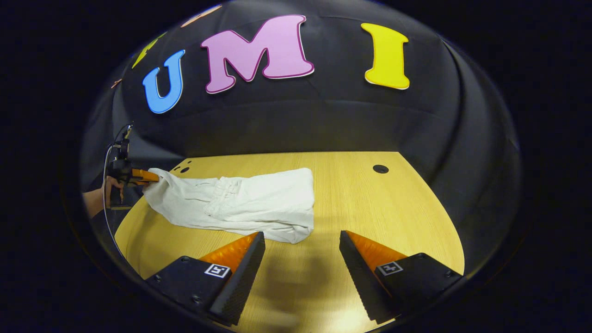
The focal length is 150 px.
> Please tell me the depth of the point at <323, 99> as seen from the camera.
From the viewpoint of this photo, the point at <323, 99> is 15.9 in away.
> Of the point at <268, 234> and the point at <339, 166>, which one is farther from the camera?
Depth comparison of the point at <339, 166> and the point at <268, 234>: the farther is the point at <339, 166>.
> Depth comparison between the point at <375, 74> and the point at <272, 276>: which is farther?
Looking at the point at <375, 74> and the point at <272, 276>, the one further back is the point at <375, 74>.
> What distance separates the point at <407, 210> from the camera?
The camera sees the point at <407, 210> at a depth of 10.3 in.
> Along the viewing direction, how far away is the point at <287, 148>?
The point at <287, 148> appears at a camera distance of 22.6 in.
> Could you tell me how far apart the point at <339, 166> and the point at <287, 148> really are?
Taking depth into account, the point at <339, 166> and the point at <287, 148> are 8.7 in apart.
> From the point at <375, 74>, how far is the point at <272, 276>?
The real-world distance between the point at <375, 74> and the point at <272, 276> is approximately 24.2 in.
